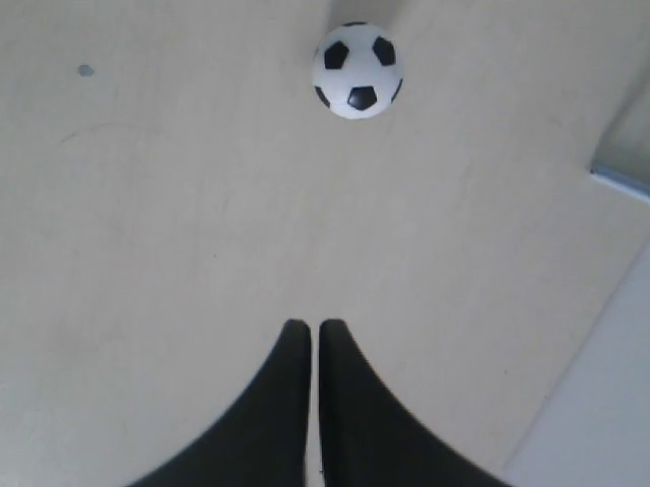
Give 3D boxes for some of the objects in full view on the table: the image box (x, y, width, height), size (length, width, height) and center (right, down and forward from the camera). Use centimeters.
- black and white soccer ball: [313, 22, 90, 98]; [3.1, 3.1, 3.5]; [0.8, -6.8, 19.2] cm

